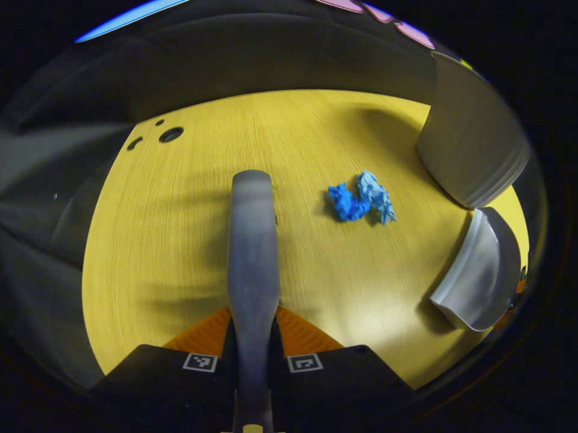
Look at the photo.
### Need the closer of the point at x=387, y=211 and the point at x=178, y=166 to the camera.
point at x=387, y=211

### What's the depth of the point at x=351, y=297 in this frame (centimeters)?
17.7

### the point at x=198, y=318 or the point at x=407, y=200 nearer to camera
point at x=198, y=318

